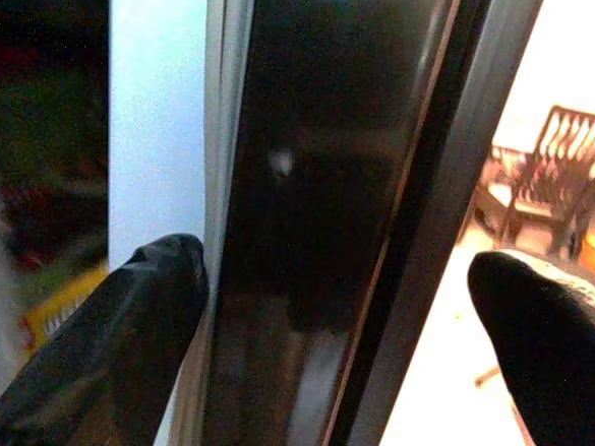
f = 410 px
Question: Between the spot at x=322, y=425 and the spot at x=296, y=109, which is nearer the lens?
Answer: spot at x=296, y=109

Question: Between the spot at x=246, y=379 and the spot at x=564, y=309, which is nearer the lens?
Answer: spot at x=564, y=309

Question: If you measured straight from the spot at x=288, y=197 to the spot at x=564, y=309 with a ruler, what would you get? (in centimetres) Number only.
Answer: 5.3

